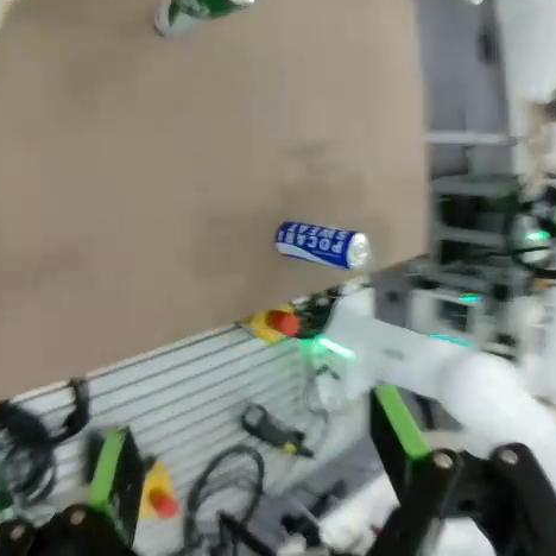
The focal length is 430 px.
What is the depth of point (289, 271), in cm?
65.1
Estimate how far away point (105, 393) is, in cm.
64.8
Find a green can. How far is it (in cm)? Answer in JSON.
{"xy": [195, 4], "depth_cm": 38.0}
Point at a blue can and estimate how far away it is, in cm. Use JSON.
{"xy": [334, 247], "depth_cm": 55.8}
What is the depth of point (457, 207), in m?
2.830
